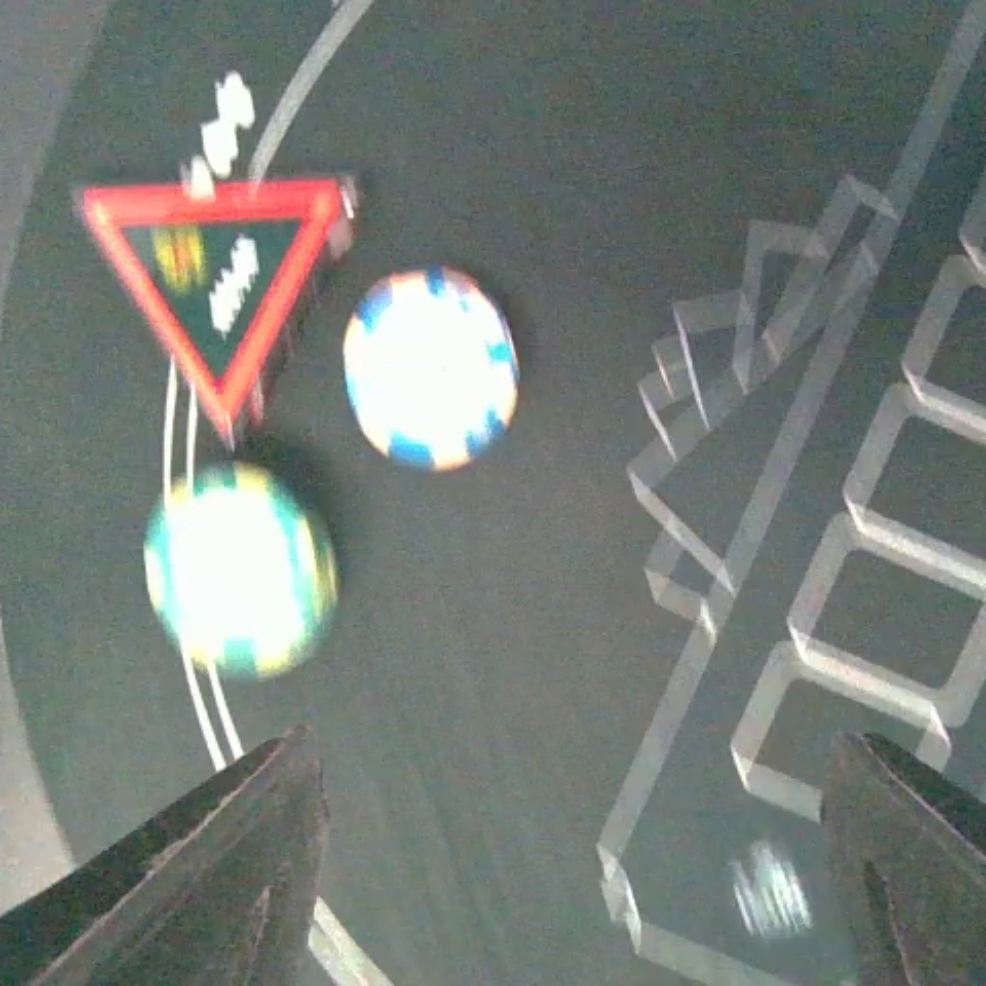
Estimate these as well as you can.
Input: Is the red triangle near (317, 204) leftward or rightward of the gripper?
Output: Left.
Input: gap between jaw tips and the blue-and-white chip near (426, 348)? (Unit: cm)
Output: 11.8 centimetres.
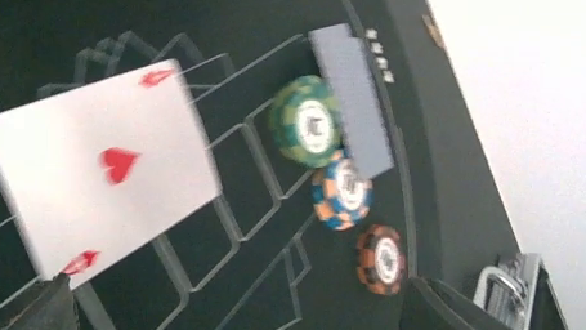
Input: Is the card near (99, 164) leftward or rightward of the gripper?
Output: Left.
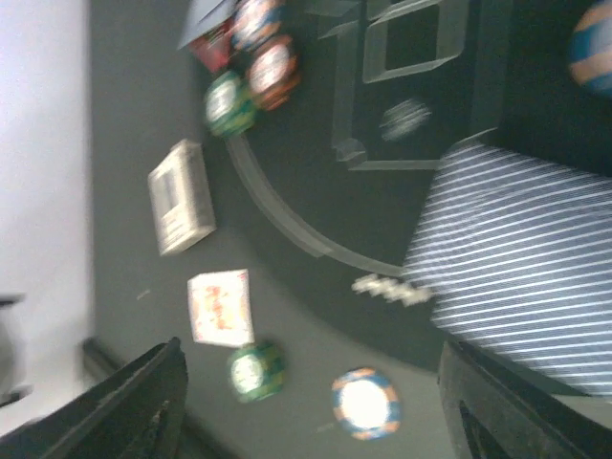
Input: Is the card near (220, 308) leftward or rightward of the gripper?
Output: Left.
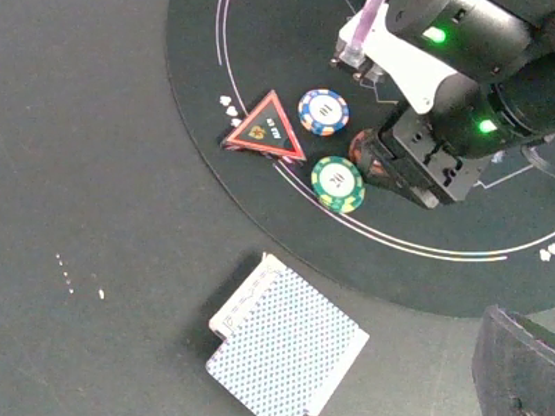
Input: Is the red triangle near (265, 130) leftward or rightward of the gripper?
Output: Right.
